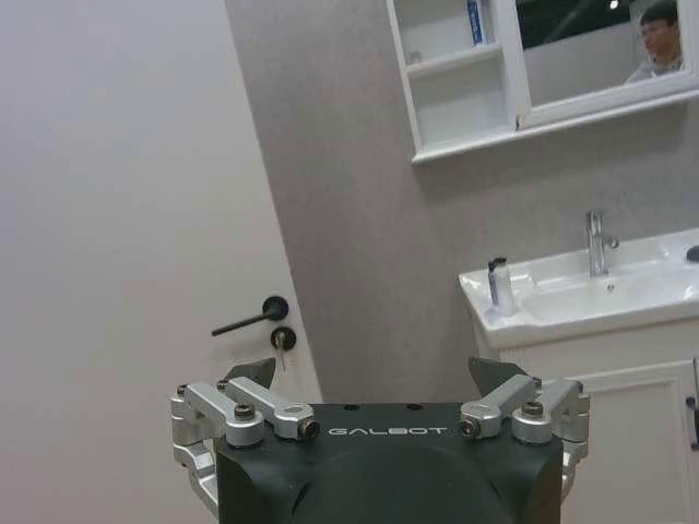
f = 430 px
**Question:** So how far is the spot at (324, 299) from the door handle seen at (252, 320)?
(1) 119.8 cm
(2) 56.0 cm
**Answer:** 2

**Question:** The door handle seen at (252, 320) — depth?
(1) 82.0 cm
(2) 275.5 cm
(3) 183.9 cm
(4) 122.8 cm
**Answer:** 1

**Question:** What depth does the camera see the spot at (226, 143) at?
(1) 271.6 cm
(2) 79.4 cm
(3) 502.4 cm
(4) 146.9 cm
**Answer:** 2

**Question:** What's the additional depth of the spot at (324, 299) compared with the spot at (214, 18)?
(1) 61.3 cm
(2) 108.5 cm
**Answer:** 1

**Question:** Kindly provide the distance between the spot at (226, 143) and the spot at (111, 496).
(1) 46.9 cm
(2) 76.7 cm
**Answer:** 2

